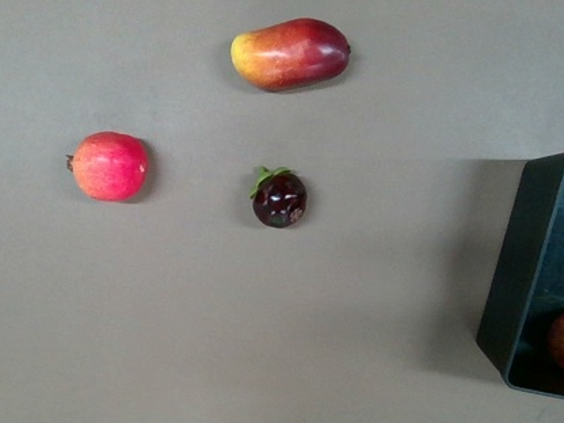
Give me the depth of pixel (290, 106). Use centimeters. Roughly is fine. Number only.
60

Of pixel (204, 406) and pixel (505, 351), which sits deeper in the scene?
pixel (204, 406)

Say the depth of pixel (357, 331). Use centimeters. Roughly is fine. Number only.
63

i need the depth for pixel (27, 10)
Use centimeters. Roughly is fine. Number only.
59

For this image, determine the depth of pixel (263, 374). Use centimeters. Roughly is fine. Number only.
63

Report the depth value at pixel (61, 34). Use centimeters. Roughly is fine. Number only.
59

